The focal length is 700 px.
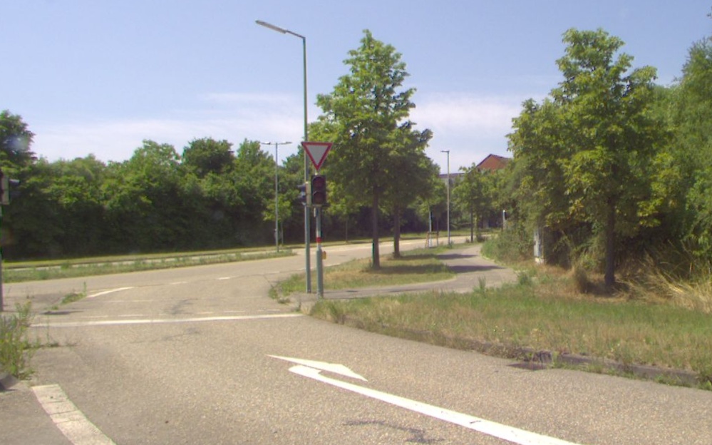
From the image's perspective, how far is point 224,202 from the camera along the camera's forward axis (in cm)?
7317

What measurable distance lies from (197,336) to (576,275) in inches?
395

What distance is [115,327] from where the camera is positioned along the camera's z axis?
1332 centimetres

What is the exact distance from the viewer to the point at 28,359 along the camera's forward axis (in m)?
8.70

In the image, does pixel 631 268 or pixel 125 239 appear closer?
pixel 631 268

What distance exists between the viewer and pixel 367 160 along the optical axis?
26.9m

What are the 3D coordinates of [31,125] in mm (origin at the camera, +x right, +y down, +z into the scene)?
(-25105, -7279, 59209)

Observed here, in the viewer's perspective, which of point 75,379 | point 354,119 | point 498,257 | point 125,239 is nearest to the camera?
point 75,379

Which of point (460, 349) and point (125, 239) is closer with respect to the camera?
point (460, 349)

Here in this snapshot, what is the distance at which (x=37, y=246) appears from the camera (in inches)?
2274

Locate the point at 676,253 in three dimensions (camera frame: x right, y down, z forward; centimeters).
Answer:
(777, 71, 1611)

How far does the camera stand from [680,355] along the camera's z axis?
774cm

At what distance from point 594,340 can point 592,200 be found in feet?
25.0

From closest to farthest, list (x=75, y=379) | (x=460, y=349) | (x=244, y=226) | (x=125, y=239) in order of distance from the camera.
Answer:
1. (x=75, y=379)
2. (x=460, y=349)
3. (x=125, y=239)
4. (x=244, y=226)

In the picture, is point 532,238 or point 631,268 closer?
point 631,268

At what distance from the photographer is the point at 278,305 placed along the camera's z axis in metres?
17.6

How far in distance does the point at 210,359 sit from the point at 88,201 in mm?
55799

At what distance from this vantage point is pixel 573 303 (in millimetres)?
14852

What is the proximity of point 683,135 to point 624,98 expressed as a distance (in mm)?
5112

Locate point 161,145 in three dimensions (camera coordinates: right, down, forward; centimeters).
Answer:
(-1860, -708, 7169)

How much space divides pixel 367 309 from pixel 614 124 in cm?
741

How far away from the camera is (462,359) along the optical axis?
29.9 ft

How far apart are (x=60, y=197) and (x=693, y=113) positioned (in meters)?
53.5
